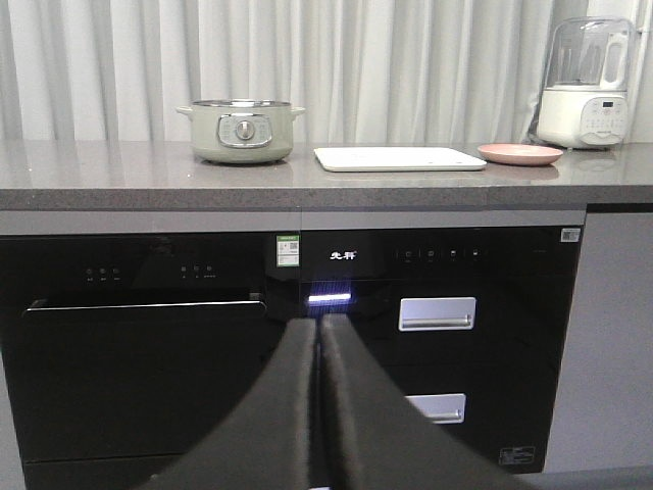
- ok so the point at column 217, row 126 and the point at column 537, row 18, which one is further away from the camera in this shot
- The point at column 537, row 18 is deeper.
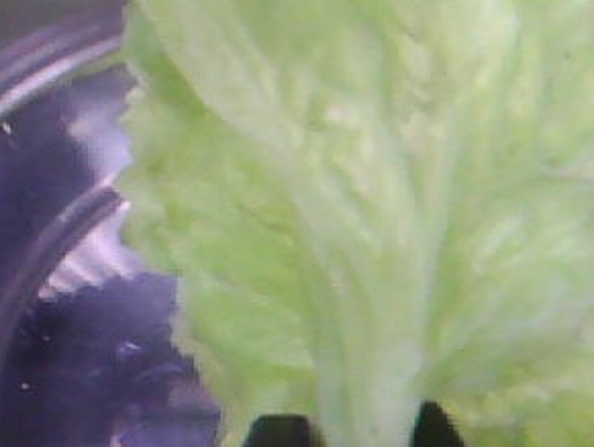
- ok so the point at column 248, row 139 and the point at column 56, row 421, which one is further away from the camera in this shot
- The point at column 56, row 421 is deeper.
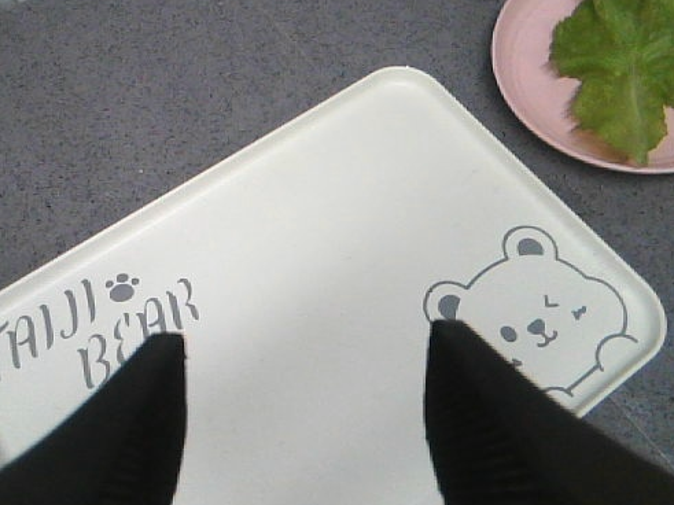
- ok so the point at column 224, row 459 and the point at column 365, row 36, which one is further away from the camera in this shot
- The point at column 365, row 36 is deeper.
